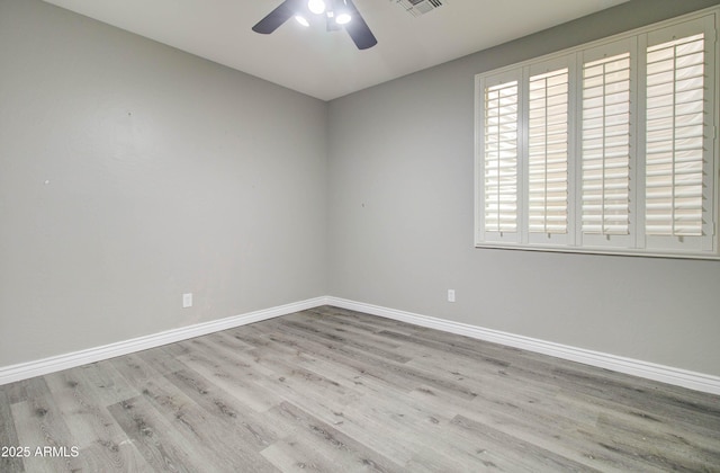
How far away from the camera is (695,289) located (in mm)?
2213

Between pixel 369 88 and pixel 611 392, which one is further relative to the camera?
pixel 369 88

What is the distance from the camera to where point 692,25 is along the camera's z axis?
2164mm

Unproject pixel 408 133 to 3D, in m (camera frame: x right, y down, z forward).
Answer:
(0.52, -1.09, 3.60)

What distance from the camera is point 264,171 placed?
12.3 ft

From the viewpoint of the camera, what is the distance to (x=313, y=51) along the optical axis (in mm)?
3070

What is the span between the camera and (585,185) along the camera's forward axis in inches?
100.0

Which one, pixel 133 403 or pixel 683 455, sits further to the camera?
pixel 133 403

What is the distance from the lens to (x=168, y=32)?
2.77 metres

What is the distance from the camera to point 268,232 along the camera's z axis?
12.5ft

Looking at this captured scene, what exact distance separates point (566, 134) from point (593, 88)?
1.16ft

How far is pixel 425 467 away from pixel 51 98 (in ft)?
10.9

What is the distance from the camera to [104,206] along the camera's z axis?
2668mm

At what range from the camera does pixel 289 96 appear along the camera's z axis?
397 cm

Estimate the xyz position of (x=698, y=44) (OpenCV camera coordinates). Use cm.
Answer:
(213, -121, 215)

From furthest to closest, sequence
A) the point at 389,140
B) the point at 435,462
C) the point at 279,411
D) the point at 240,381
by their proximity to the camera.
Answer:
1. the point at 389,140
2. the point at 240,381
3. the point at 279,411
4. the point at 435,462

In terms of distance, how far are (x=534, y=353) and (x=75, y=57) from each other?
422 cm

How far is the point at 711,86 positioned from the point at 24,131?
447 cm

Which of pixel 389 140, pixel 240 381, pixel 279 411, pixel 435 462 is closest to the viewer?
pixel 435 462

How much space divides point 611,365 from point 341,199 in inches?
122

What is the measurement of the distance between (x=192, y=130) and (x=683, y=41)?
12.3 ft

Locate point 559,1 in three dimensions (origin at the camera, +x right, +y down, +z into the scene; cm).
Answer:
(139, -163, 237)

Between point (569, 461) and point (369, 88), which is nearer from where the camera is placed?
point (569, 461)
